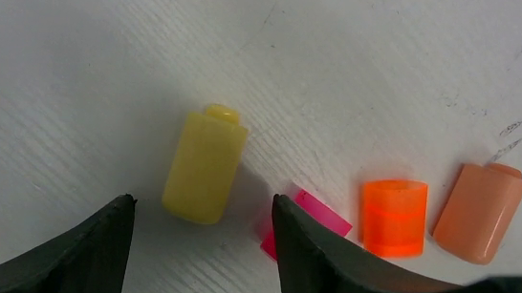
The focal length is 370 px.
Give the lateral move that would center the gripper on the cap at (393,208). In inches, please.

3.0 in to the right.

